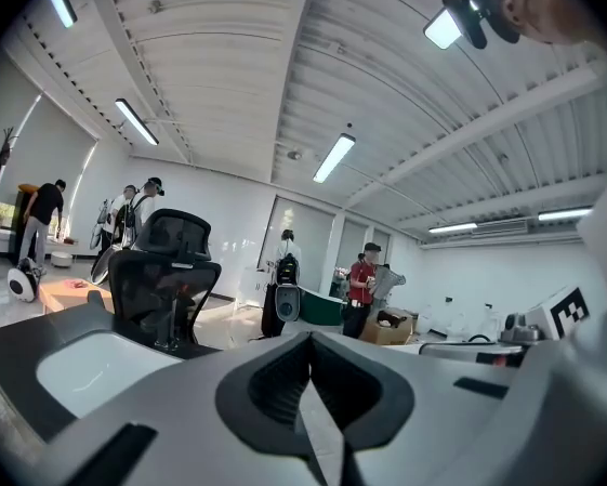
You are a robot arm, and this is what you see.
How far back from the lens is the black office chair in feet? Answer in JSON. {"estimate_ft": 1.7}
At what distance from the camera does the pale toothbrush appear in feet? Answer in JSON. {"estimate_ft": null}
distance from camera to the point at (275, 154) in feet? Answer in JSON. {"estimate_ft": 8.9}
